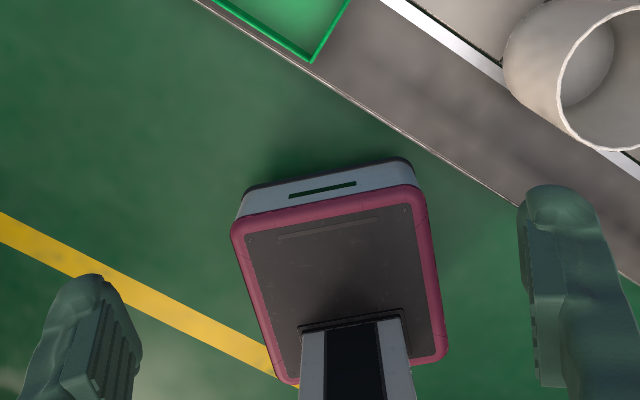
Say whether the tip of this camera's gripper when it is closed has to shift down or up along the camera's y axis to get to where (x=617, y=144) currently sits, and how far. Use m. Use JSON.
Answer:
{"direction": "up", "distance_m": 0.077}

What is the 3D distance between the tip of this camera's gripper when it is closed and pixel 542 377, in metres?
0.058

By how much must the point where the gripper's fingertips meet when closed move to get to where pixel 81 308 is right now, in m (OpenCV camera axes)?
(-0.056, 0.005, -0.013)

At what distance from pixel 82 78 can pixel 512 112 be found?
0.898 metres

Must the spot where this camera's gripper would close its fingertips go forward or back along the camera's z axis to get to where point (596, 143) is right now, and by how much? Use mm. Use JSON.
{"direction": "forward", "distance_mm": 390}

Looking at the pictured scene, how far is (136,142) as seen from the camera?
117.1cm

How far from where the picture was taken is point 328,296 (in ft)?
3.417

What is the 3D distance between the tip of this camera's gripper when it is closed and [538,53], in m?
0.501

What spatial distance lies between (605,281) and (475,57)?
604 millimetres

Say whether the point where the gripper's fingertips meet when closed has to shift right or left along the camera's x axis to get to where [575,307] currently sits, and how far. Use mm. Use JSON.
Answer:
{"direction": "right", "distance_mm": 44}

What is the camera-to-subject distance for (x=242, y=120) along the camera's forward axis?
1.146m

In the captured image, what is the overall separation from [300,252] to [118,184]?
0.506 metres

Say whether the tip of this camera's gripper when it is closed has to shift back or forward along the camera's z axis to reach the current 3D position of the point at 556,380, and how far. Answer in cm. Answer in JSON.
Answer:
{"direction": "back", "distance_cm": 3.7}

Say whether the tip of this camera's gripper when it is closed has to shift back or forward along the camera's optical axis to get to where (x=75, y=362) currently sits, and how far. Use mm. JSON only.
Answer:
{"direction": "back", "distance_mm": 30}

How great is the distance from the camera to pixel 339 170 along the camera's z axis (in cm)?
110.2

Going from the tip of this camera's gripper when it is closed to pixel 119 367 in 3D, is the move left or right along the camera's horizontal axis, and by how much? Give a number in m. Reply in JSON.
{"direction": "left", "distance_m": 0.046}

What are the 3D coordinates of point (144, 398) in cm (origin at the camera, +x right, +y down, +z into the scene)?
(-50.5, 57.2, 147.8)

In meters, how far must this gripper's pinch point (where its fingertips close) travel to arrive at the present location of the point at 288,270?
0.895

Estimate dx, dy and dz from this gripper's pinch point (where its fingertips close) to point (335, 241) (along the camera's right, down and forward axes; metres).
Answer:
(0.031, 0.060, 0.857)

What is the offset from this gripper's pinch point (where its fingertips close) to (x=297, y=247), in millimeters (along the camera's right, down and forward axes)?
(-43, 72, 863)
